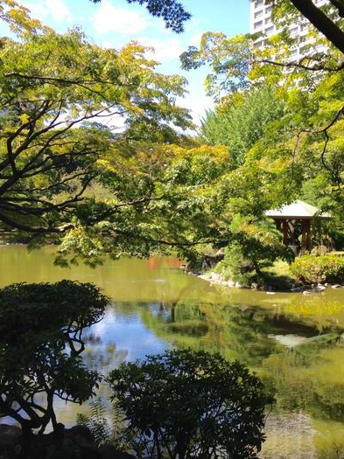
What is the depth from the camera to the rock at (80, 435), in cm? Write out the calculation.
Opposite edges: (66, 434), (93, 434)
Physical size across the view ~ 25.7 cm
Apparent size = 93 - 66 = 27 px
Focal length ~ 420 px
Depth = focal length * physical size / apparent size = 420 * 25.7 / 27 = 399.8 cm
